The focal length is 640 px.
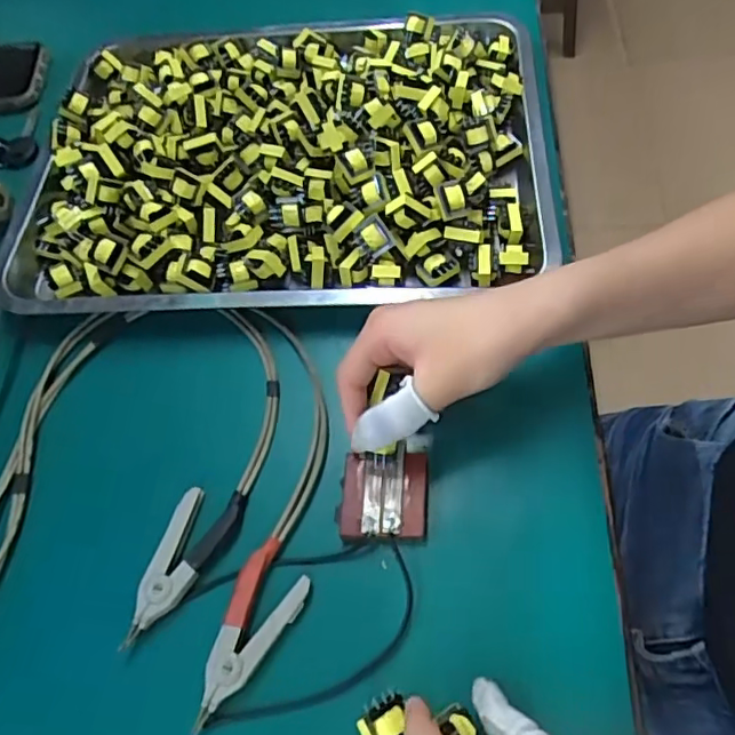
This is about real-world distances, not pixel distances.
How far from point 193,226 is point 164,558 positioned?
229 millimetres

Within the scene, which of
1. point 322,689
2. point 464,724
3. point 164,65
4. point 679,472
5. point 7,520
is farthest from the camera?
point 164,65

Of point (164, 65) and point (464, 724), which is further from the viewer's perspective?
point (164, 65)

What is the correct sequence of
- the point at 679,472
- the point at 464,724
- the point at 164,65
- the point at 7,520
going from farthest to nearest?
the point at 164,65 > the point at 679,472 > the point at 7,520 > the point at 464,724

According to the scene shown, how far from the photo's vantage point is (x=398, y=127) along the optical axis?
455mm

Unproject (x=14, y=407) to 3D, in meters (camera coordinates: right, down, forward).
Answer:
(-0.256, 0.027, 0.493)

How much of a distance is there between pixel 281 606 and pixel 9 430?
0.880ft

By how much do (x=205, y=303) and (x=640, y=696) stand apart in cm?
40.6

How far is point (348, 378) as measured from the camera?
14.54 inches

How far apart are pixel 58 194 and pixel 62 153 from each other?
31 millimetres

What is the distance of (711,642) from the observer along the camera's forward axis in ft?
1.30

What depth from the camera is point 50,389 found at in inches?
17.35

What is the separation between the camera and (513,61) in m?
0.51

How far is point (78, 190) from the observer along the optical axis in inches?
19.29

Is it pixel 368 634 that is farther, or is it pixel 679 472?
pixel 679 472

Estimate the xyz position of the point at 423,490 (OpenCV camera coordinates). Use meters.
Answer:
(0.034, 0.071, 0.379)

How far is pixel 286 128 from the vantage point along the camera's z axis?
0.46 meters

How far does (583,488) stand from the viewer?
1.245 feet

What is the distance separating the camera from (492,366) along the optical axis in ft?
1.11

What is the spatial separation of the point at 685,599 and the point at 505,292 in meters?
0.25

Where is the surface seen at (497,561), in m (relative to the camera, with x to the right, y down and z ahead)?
(0.076, 0.111, 0.372)

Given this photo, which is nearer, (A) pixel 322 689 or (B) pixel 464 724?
(B) pixel 464 724

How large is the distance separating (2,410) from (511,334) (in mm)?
377
